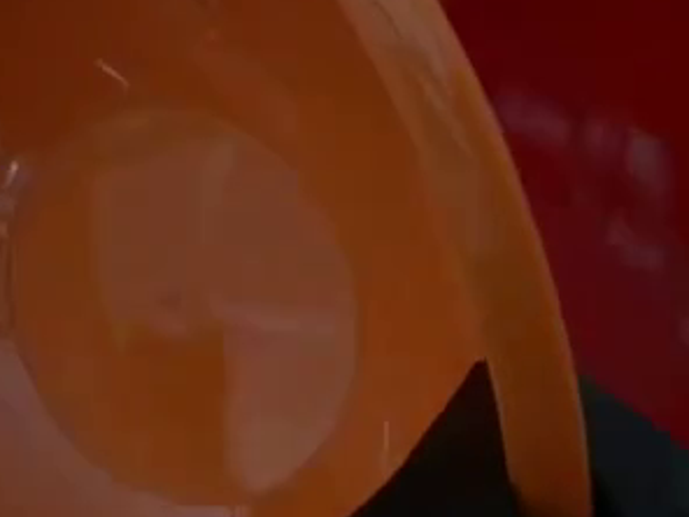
Out of point (676, 64) and point (406, 487), the one further from the camera is point (676, 64).
Out of point (117, 359) and point (531, 466), the one further from the camera is point (117, 359).
Out of point (280, 241) and point (629, 94), the one further from the camera is point (629, 94).
From the look of it, point (133, 345) is 159 mm from the camera.
